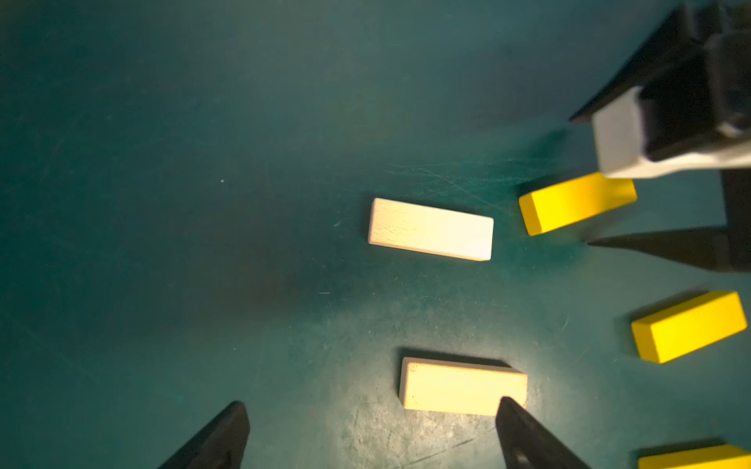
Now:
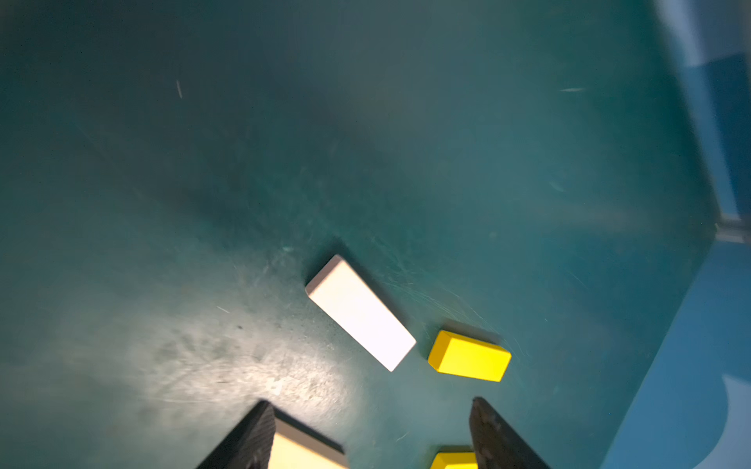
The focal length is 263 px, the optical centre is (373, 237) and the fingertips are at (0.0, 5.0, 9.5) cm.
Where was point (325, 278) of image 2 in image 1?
[372, 221]
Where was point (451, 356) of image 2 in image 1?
[543, 211]
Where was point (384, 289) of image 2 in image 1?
[433, 201]
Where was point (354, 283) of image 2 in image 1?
[404, 208]
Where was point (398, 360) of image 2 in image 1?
[490, 247]
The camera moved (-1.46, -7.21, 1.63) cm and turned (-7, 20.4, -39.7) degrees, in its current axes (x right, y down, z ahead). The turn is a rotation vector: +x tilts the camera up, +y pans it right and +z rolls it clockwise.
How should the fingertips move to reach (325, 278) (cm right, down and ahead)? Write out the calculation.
Same point in image 1: (372, 221)
Lens distortion: small
Corrected for the turn = (372, 221) rotated by (7, -20.4, 39.7) degrees = (304, 159)
Disparity in y = 159 − 278 = -119 px
Pixels from centre = 159 − 237 = -78 px
Depth = (focal length × move down − pixels from centre × move ahead) ÷ disparity = (263 × (-7.21) − (-78) × 1.63) ÷ (-119) = (-1896.23 − (-127.14)) ÷ (-119) = -1769.09 ÷ (-119) = 14.9 cm
Right of the camera = (x − centre x) × depth ÷ focal length = (325 − 373) × 14.9 ÷ 263 = -2.7 cm
Down from the camera = (y − centre y) × depth ÷ focal length = (278 − 237) × 14.9 ÷ 263 = 2.3 cm
From the fingertips = (right, down, depth) − fingertips = (-2.7, 2.3, 14.9) − (0.0, 5.0, 9.5) = (-2.7, -2.7, 5.4) cm
Between the fingers? no
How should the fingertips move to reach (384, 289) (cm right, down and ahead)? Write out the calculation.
Same point in image 1: (433, 201)
Lens distortion: small
Corrected for the turn = (433, 201) rotated by (7, -20.4, 39.7) degrees = (365, 187)
Disparity in y = 187 − 289 = -102 px
Pixels from centre = 187 − 237 = -50 px
Depth = (focal length × move down − pixels from centre × move ahead) ÷ disparity = (263 × (-7.21) − (-50) × 1.63) ÷ (-102) = (-1896.23 − (-81.5)) ÷ (-102) = -1814.73 ÷ (-102) = 17.8 cm
Right of the camera ≈ 0.7 cm
Down from the camera ≈ 3.3 cm
From the fingertips = (right, down, depth) − fingertips = (0.7, 3.3, 17.8) − (0.0, 5.0, 9.5) = (0.7, -1.7, 8.3) cm
Between the fingers? no
